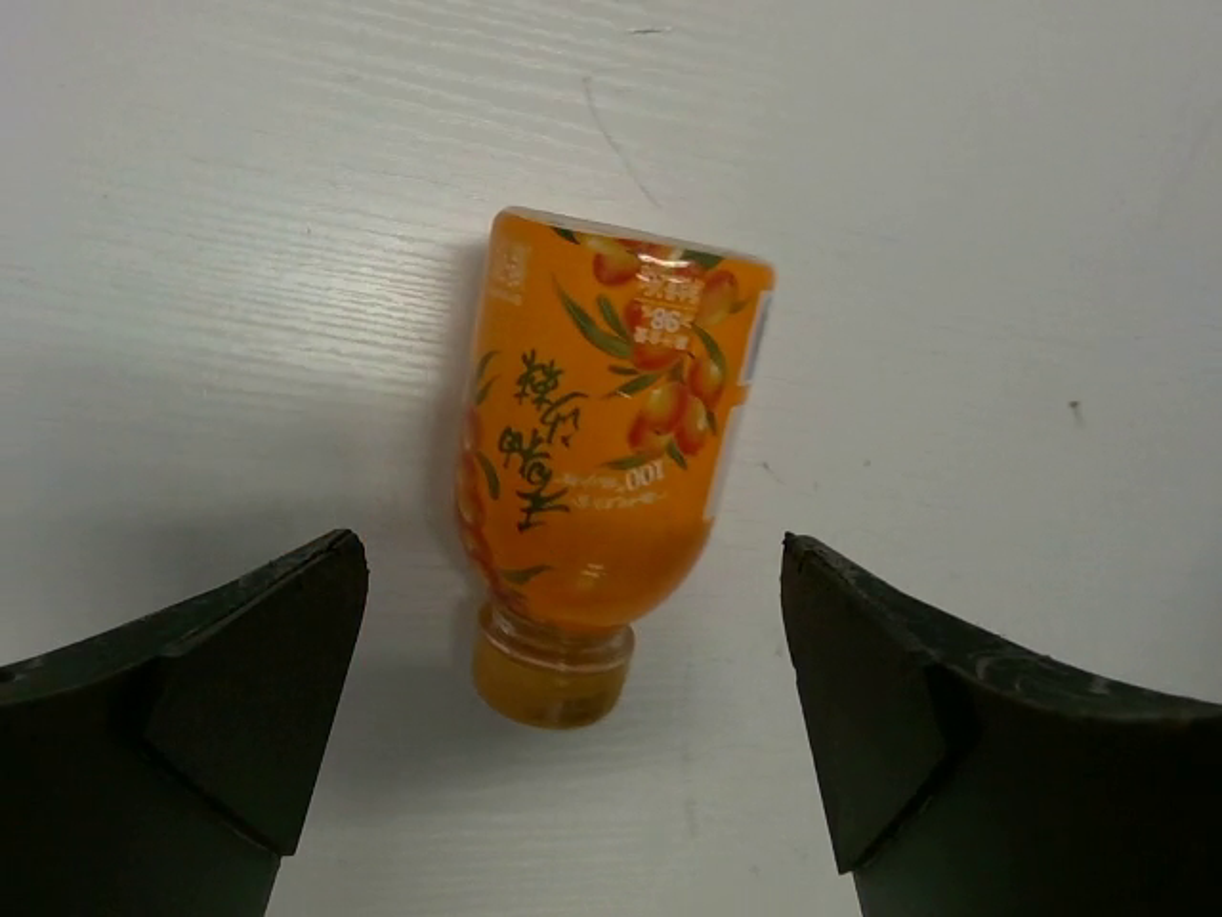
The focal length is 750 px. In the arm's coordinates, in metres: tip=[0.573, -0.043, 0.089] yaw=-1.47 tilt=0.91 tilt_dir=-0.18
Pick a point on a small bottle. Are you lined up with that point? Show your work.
Small bottle: pixel (617, 335)
Where the gripper would land if lowered straight down: (565, 548)
Gap right in the picture ≈ 0.006 m
Gap up in the picture ≈ 0.042 m
Picture right, in the arm's axes = (cos(yaw), sin(yaw)) = (cos(-1.47), sin(-1.47)) = (0.101, -0.995)
Picture up, in the arm's axes = (-sin(yaw), cos(yaw)) = (0.995, 0.101)
Move = gap right * picture right + gap up * picture up = 0.006 * (0.101, -0.995) + 0.042 * (0.995, 0.101) = (0.042, -0.002) m
Target = tip + move = (0.573, -0.043) + (0.042, -0.002) = (0.615, -0.045) m
Distance to move = sqrt(0.042^2 + (-0.002)^2) = 0.042 m
Lined up (within 0.02 m)? 0.042 >= 0.02, so no
